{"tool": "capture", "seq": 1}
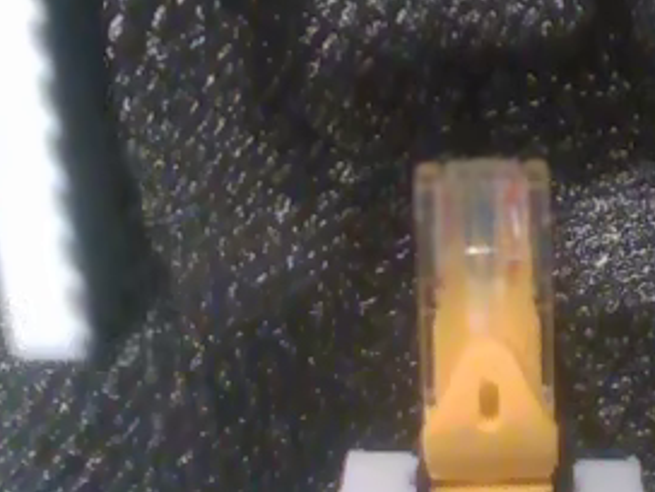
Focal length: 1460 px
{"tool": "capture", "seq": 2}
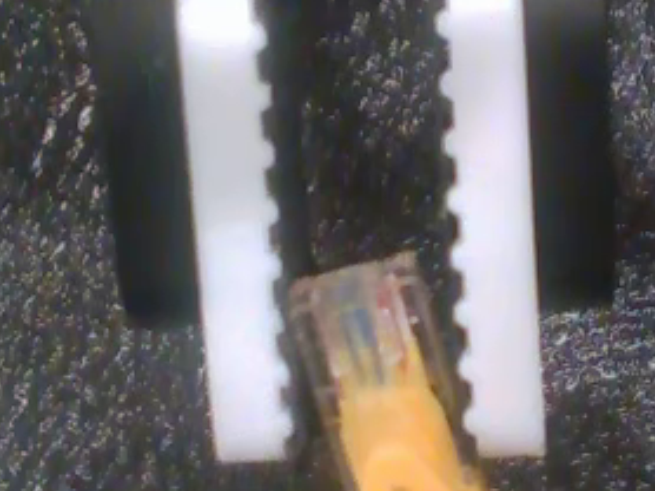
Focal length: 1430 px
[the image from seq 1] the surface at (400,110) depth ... 400mm
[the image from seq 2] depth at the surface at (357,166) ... 405mm
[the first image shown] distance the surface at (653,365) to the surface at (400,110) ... 97mm
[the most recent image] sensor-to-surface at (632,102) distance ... 393mm
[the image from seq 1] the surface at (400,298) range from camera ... 397mm
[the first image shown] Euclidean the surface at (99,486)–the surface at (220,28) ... 129mm
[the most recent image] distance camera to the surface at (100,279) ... 413mm
